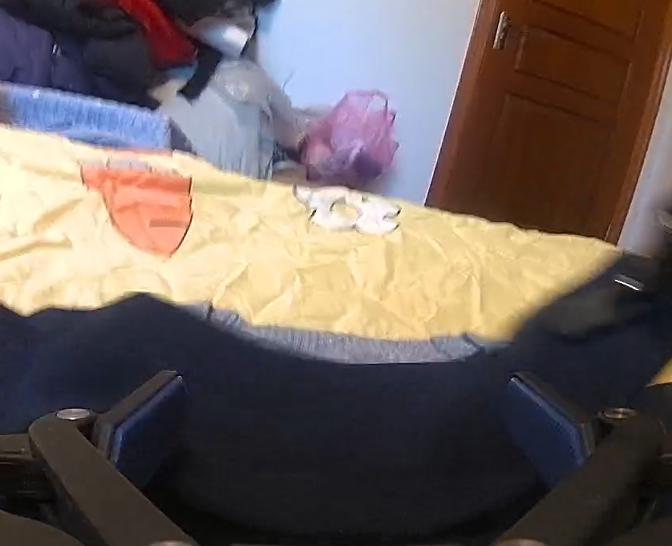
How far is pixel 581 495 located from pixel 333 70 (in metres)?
2.207

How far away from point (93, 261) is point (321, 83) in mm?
1952

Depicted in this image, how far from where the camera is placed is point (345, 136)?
1.922 m

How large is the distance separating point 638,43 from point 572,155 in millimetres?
572

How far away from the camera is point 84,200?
39.3 cm

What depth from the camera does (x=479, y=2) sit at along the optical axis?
2.081 m

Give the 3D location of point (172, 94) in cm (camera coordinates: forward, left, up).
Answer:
(160.7, 46.5, 50.2)

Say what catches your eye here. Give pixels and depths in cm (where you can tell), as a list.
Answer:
- wooden door (581, 23): 210.8 cm
- dark navy sweater (160, 360)
- pink bag (352, 136): 192.3 cm

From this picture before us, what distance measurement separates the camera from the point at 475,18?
210.2 cm

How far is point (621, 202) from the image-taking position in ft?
7.874

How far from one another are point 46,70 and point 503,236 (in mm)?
1200

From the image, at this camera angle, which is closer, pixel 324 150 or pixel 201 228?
pixel 201 228

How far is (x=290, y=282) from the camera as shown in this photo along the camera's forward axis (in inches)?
14.78

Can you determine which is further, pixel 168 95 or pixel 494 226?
pixel 168 95

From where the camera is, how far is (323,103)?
2168 mm

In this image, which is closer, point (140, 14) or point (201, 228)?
point (201, 228)

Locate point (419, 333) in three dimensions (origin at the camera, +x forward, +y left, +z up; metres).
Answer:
(0.358, -0.050, -0.037)

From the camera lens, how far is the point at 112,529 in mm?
67
